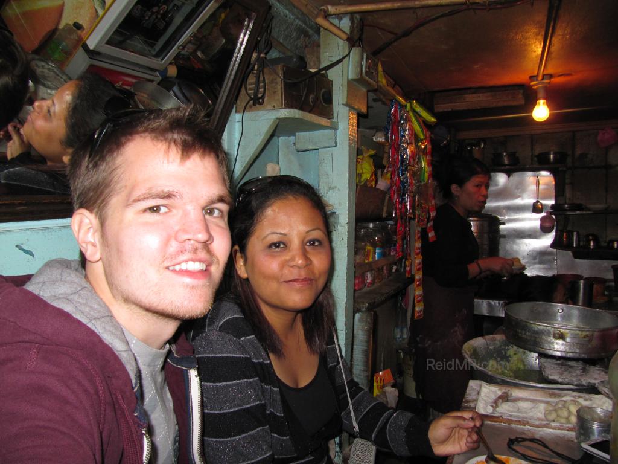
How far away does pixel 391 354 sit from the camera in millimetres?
3980

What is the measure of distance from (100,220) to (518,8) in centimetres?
293

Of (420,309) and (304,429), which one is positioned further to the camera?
(420,309)

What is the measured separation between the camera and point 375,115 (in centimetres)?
382

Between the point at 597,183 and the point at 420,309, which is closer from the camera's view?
the point at 420,309

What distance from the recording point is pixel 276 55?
267cm

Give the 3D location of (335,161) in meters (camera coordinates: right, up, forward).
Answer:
(0.18, 0.49, 2.67)

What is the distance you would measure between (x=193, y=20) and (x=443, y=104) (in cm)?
368

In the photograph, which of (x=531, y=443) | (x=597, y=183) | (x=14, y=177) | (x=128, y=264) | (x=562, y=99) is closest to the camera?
(x=128, y=264)

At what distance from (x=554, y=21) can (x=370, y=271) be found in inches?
91.6

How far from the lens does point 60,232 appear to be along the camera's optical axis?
149cm

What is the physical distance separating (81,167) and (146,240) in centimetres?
33

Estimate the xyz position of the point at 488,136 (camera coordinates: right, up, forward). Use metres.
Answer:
(3.31, 1.75, 7.10)

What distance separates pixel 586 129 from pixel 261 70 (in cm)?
677

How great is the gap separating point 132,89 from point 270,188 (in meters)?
0.69

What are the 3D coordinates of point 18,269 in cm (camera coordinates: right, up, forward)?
(-101, -13, 134)

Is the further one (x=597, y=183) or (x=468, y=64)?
(x=597, y=183)

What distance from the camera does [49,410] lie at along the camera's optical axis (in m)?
0.70

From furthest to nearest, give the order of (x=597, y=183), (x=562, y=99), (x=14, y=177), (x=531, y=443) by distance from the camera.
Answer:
(x=597, y=183), (x=562, y=99), (x=531, y=443), (x=14, y=177)

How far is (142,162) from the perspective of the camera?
973mm

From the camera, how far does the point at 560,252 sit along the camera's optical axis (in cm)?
675

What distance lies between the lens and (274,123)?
7.26 ft

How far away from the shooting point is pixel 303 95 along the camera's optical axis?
2.31m
